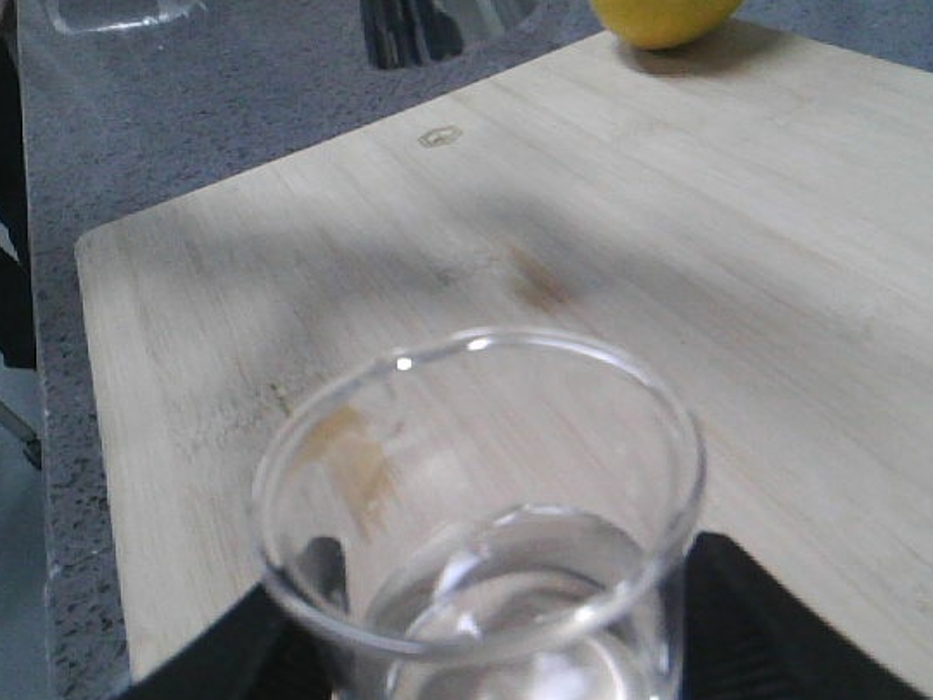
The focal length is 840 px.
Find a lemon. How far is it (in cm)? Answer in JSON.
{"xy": [659, 9], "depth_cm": 30.5}
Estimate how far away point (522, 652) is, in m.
0.092
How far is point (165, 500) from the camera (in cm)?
19.8
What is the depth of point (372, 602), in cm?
11.7
